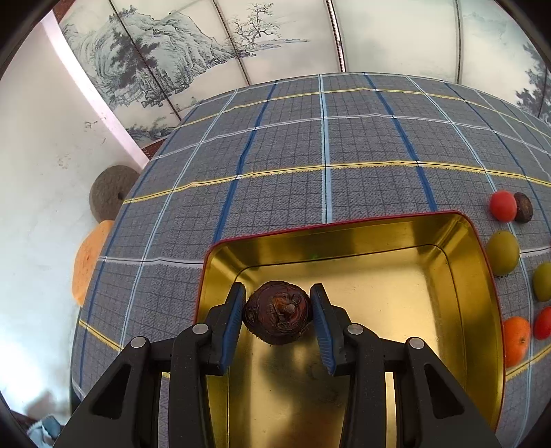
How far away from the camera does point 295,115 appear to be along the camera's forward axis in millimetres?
287

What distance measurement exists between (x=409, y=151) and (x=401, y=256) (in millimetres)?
137

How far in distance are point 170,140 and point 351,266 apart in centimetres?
42.6

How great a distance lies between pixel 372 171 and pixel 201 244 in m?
0.188

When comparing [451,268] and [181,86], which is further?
[181,86]

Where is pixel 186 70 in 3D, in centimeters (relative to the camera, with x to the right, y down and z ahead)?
(-46.2, -83.9, 77.9)

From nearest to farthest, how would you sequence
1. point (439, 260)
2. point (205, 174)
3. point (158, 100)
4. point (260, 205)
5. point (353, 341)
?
point (353, 341) → point (439, 260) → point (260, 205) → point (205, 174) → point (158, 100)

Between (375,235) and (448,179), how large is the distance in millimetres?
136

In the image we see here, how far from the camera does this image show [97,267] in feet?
0.790

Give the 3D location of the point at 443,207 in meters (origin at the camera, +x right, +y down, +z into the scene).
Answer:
(0.155, -0.024, 0.151)

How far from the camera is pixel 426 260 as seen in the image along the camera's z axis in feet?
0.437

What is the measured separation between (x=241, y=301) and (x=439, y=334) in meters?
0.139

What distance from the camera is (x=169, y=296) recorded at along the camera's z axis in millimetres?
180

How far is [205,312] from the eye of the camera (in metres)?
0.118

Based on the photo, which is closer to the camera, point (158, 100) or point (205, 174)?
point (205, 174)

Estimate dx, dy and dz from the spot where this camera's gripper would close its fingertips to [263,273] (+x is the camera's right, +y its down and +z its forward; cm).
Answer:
(-1.0, -0.3, 3.5)

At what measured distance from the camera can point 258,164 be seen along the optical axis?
24.2cm

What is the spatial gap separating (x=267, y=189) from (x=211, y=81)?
1.018 meters

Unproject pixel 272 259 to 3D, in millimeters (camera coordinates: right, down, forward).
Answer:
(-3, 19, 155)

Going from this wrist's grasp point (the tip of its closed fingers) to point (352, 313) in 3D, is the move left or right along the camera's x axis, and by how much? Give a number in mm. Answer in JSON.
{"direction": "right", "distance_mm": 53}

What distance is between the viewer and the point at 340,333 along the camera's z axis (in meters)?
0.075

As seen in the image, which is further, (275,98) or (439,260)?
(275,98)

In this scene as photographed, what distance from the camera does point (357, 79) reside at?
0.330 meters

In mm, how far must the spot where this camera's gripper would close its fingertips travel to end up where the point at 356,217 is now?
94

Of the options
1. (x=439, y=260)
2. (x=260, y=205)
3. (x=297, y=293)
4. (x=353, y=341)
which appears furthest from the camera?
(x=260, y=205)

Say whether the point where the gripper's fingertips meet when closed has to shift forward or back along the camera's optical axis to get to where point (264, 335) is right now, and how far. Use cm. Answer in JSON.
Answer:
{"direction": "back", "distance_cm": 2.9}

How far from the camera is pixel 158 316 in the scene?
0.172m
